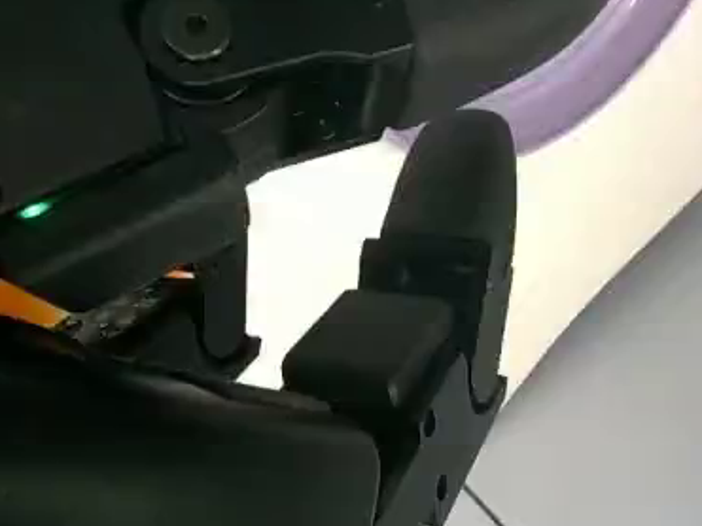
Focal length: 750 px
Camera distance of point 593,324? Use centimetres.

Roughly 55.5 centimetres.

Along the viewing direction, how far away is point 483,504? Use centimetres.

Roughly 52.5 centimetres.

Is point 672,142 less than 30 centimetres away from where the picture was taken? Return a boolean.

False

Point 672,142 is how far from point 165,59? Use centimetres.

Roughly 45.0 centimetres.

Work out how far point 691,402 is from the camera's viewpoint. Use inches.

Roughly 19.9 inches.

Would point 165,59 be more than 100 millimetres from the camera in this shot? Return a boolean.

False

